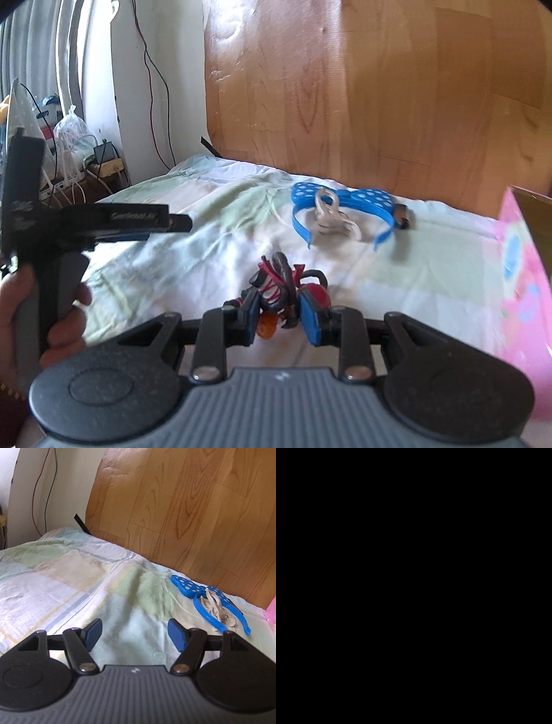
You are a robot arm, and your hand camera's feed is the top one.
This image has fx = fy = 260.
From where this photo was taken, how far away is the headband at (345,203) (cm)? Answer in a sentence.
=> The distance between the lens and the headband at (345,203) is 34.9 cm.
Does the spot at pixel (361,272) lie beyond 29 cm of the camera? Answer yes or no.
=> no
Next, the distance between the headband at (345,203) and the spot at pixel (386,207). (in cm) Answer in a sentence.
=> In the real scene, the headband at (345,203) and the spot at pixel (386,207) are separated by 5.8 cm, point to point.
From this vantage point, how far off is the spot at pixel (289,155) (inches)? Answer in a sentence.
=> Relative to the camera, the spot at pixel (289,155) sits at a depth of 18.9 in.
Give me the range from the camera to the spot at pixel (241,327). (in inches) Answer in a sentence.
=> The spot at pixel (241,327) lies at roughly 3.6 in from the camera.
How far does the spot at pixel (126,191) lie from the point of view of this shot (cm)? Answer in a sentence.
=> From the viewpoint of this photo, the spot at pixel (126,191) is 47.2 cm away.
